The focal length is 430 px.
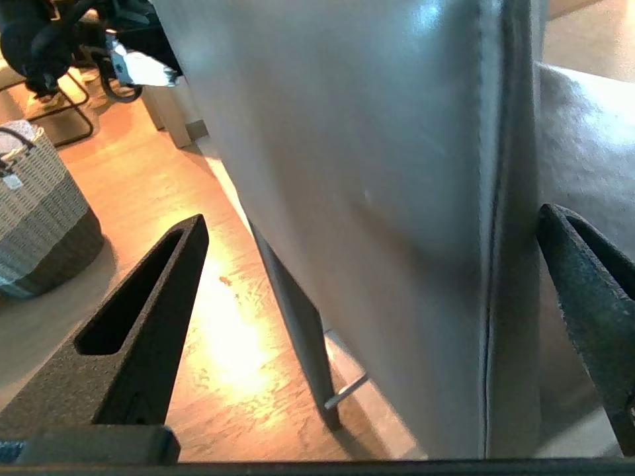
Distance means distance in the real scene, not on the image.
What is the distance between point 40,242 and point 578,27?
245.0 centimetres

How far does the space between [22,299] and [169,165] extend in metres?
0.718

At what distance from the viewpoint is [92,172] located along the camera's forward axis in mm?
1864

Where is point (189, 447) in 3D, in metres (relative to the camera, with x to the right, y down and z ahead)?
(-0.250, 0.413, 0.839)

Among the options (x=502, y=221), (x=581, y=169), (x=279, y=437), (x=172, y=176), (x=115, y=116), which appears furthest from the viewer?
(x=115, y=116)

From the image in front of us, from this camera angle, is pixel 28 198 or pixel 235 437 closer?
pixel 235 437

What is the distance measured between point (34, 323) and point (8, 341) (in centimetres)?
6.8

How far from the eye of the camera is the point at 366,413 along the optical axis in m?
0.803

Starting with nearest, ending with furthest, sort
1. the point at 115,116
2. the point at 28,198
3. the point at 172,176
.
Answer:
1. the point at 28,198
2. the point at 172,176
3. the point at 115,116

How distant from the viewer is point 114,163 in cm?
187.0

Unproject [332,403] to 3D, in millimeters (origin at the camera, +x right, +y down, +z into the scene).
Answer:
(27, 283, 718)

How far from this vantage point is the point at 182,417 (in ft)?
2.929

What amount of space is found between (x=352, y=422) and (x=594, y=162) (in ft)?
2.116

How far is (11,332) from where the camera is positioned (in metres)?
1.183

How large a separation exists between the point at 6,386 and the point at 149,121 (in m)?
1.447

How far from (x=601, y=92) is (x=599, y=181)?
0.152m

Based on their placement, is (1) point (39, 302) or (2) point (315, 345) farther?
(1) point (39, 302)

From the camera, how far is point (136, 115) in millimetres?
2251

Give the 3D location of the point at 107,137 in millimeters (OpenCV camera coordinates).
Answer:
(-1017, -489, 2117)

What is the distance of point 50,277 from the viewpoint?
1252mm

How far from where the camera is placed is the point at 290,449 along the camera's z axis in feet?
2.597

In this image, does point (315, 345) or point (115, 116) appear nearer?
point (315, 345)

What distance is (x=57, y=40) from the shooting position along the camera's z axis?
0.426m
